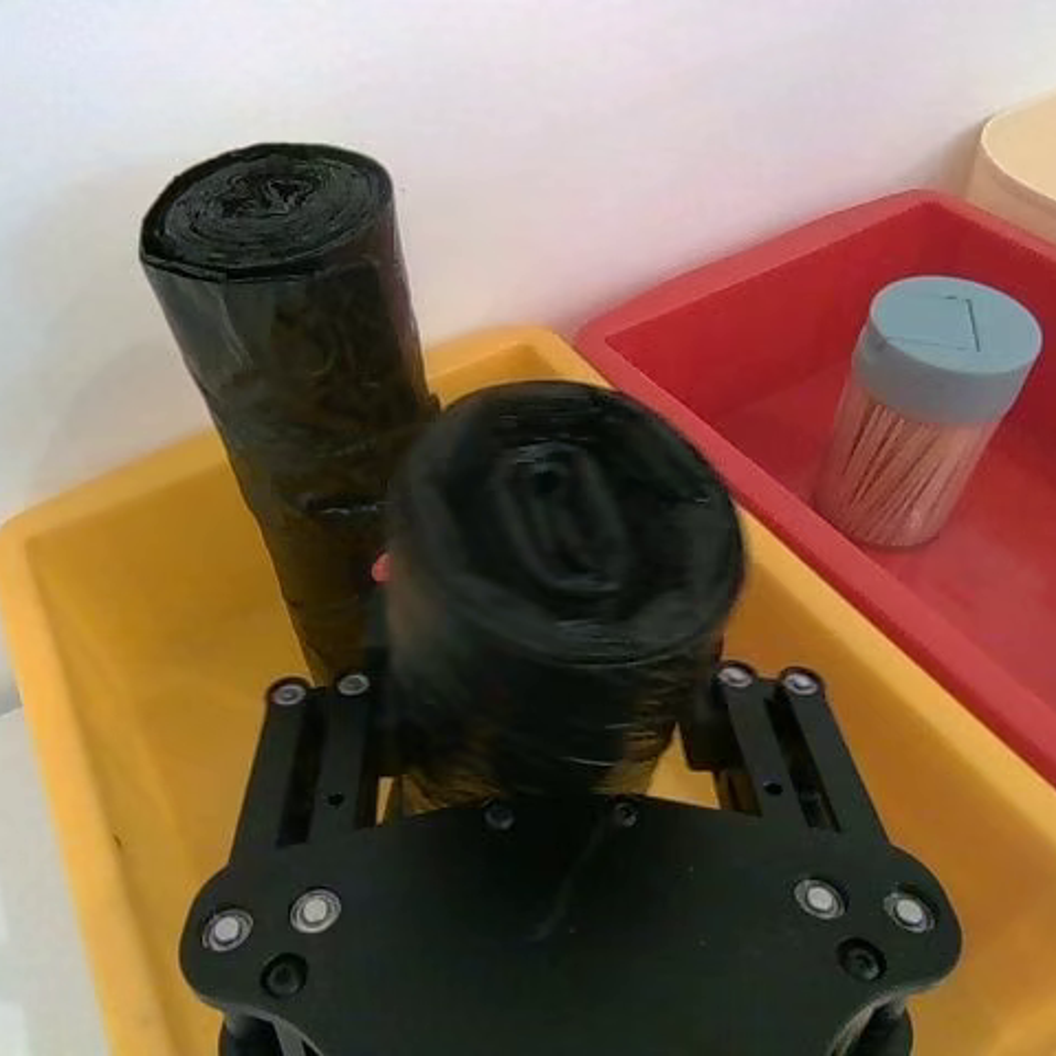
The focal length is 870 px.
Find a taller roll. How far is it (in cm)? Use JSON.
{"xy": [269, 243], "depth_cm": 14.9}
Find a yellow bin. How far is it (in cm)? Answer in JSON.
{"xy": [137, 595], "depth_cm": 26.5}
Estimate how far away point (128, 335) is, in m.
0.226
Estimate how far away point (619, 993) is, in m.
0.092
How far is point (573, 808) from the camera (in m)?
0.117
